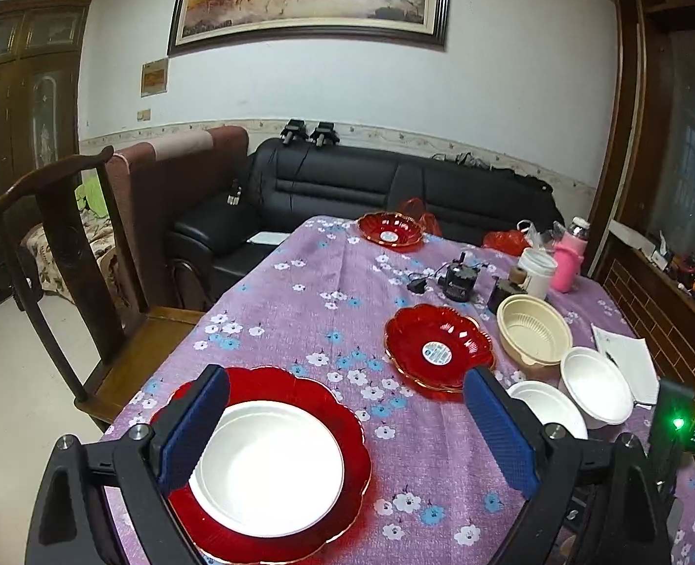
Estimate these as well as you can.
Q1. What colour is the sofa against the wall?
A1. Black.

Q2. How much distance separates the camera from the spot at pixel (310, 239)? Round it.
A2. 68 cm, roughly.

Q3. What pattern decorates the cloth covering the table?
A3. White and blue flowers.

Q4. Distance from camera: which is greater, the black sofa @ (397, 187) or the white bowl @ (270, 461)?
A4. The black sofa lies farther out.

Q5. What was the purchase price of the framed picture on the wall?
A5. The photo cannot show that.

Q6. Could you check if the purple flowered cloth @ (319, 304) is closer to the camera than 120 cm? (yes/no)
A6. Yes.

